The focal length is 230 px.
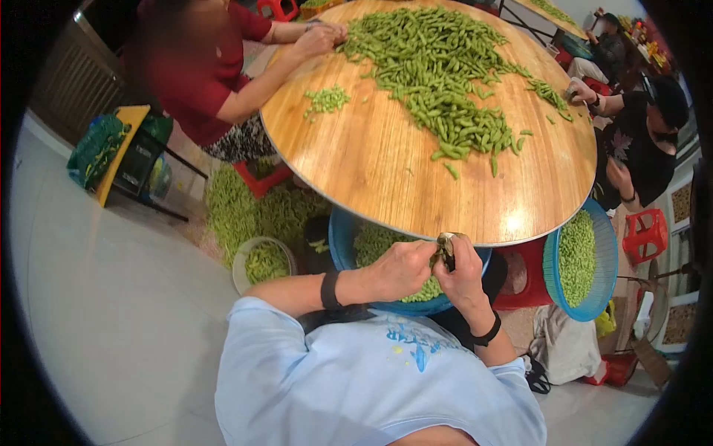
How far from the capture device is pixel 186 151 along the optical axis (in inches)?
56.14

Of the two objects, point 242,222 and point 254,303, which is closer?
point 254,303

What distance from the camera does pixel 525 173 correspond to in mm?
409

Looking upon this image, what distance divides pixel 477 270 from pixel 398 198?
19.8cm

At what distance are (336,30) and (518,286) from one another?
1.41 meters

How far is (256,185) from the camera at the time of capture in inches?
47.31

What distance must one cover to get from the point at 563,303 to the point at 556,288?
55 mm

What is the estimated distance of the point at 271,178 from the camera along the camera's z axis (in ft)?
4.06

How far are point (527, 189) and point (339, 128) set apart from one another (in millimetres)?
438

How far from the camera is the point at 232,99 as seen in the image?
0.48 metres

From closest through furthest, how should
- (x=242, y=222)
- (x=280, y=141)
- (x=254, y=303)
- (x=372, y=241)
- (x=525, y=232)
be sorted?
(x=254, y=303) < (x=525, y=232) < (x=280, y=141) < (x=372, y=241) < (x=242, y=222)

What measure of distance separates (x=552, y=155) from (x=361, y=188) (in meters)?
0.50

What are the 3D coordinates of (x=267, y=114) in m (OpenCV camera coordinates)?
(-0.240, -0.261, 0.516)

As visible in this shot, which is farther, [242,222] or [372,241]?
[242,222]

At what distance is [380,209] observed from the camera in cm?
42.0

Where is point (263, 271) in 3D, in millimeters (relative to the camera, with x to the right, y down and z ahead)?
(-427, 251, 928)

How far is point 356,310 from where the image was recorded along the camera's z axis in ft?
1.10

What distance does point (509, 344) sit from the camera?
29.1cm

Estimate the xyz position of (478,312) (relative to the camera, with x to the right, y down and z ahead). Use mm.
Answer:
(183, 150, 297)

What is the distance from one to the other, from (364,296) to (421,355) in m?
0.11

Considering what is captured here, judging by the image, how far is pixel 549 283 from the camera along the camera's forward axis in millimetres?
495

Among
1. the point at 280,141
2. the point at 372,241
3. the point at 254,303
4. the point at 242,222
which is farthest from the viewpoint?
the point at 242,222
